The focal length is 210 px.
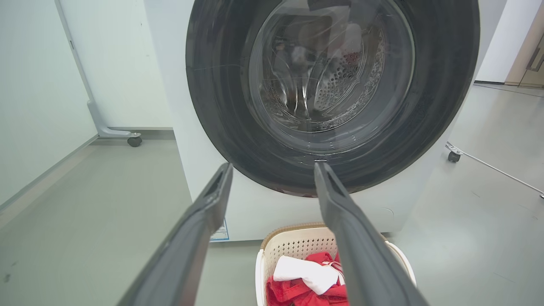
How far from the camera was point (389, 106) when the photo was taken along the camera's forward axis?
42.2cm

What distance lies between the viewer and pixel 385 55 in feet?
1.232

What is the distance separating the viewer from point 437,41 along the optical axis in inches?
13.01

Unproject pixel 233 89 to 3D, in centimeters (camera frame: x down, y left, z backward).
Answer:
(-12.9, 7.0, -37.1)

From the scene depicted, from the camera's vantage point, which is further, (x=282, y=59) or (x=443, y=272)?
(x=443, y=272)

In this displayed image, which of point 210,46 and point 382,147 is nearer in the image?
point 210,46

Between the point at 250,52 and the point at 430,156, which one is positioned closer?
the point at 250,52

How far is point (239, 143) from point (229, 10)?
221 millimetres

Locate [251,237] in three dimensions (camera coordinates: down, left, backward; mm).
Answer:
(228, 63, -614)

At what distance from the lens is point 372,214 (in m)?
0.577

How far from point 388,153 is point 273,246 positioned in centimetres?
33.1

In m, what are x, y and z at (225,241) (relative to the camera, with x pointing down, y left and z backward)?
(0.243, 0.143, -0.626)

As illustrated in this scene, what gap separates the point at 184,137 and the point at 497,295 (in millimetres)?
953

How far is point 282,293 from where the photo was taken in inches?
17.49

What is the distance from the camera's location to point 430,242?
2.287 feet

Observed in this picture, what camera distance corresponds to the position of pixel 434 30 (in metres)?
0.322

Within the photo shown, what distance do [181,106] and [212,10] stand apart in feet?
0.569

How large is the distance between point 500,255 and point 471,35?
792 millimetres

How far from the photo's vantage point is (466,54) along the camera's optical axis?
329 millimetres

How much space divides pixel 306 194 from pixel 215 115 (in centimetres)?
25.9

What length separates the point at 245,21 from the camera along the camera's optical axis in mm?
310
